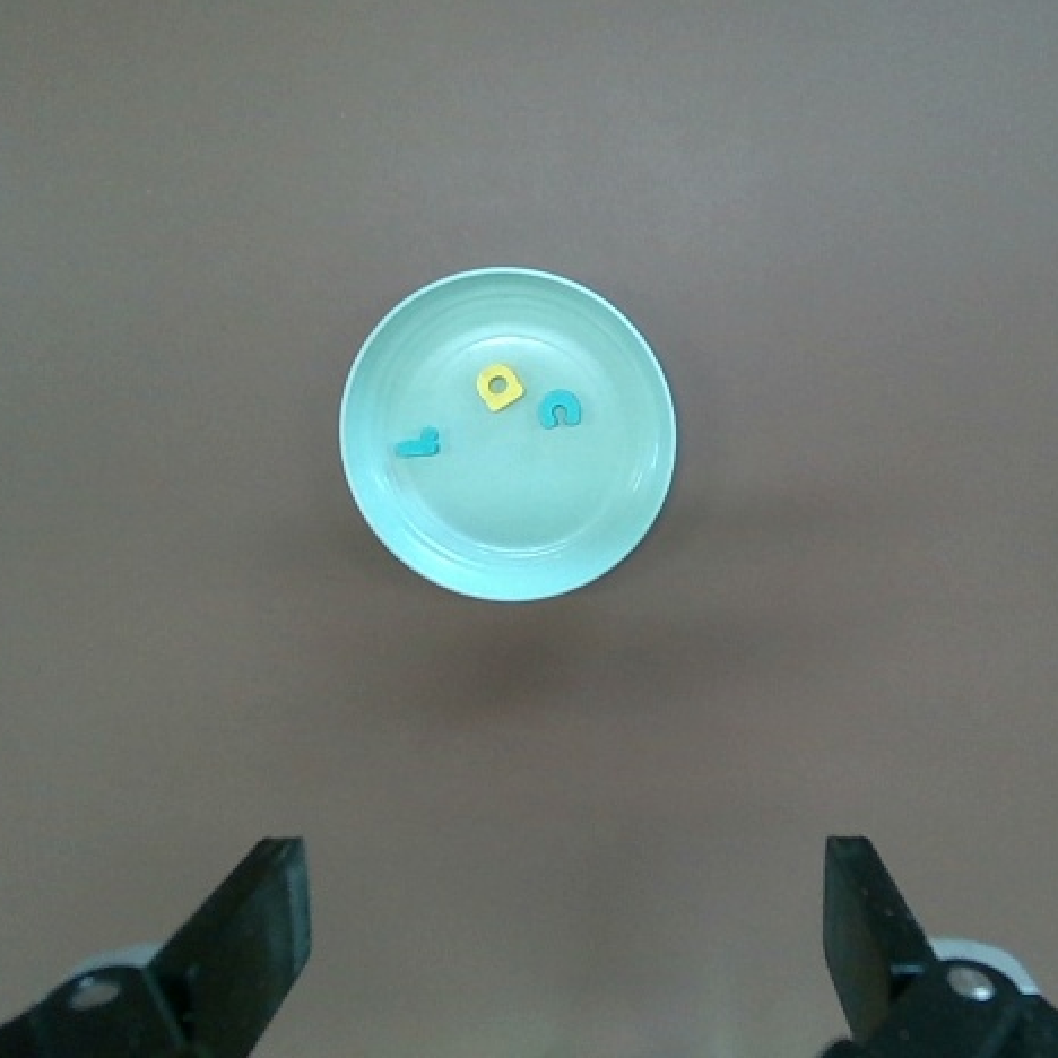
estimated width of the green plate: 199 millimeters.
the green plate range from camera: 550 millimeters.
